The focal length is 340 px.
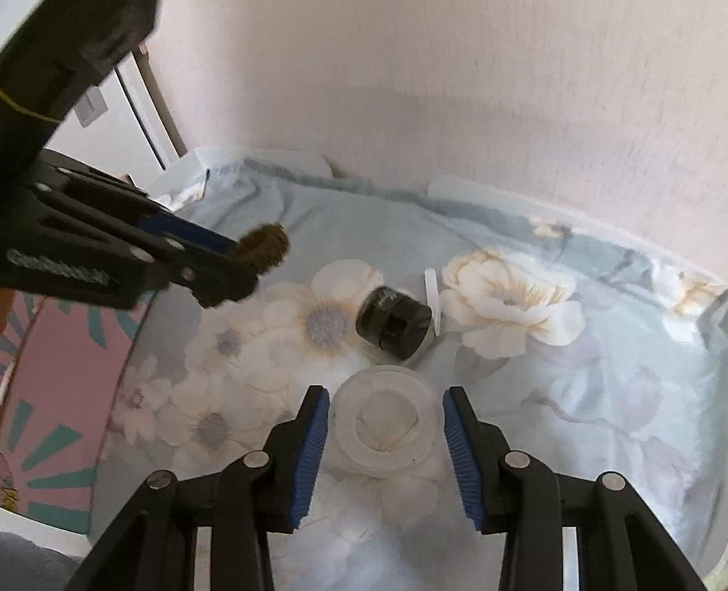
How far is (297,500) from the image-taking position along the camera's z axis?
6.6 centimetres

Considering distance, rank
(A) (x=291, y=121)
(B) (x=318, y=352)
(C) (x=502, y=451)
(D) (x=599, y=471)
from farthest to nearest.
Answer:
(A) (x=291, y=121), (B) (x=318, y=352), (D) (x=599, y=471), (C) (x=502, y=451)

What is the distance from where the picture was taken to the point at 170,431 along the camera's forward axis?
170 mm

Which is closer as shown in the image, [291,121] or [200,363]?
[200,363]

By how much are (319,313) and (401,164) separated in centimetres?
15.4

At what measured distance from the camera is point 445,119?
0.720 ft

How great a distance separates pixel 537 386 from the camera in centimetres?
15.8

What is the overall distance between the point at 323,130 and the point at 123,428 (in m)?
0.306

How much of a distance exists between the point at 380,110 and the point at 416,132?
3.8 centimetres

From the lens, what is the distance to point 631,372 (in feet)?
0.481

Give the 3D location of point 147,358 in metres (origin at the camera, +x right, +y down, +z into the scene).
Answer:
(-0.160, 0.045, 0.207)

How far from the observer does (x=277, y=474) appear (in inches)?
2.79

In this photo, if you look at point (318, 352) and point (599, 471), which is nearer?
point (599, 471)

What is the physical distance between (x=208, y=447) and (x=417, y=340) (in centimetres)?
13.4

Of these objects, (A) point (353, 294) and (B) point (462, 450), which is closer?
(B) point (462, 450)

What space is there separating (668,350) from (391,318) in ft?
0.607

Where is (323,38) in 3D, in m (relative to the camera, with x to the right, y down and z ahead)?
(-0.037, -0.215, 0.218)

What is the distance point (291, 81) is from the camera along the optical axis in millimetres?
269

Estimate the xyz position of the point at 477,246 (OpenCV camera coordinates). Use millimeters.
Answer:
(78, -34, 221)

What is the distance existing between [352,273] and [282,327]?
2.31 inches

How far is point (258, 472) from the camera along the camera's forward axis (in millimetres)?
70

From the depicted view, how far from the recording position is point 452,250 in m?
0.222

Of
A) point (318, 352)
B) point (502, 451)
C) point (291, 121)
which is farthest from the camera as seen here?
point (291, 121)
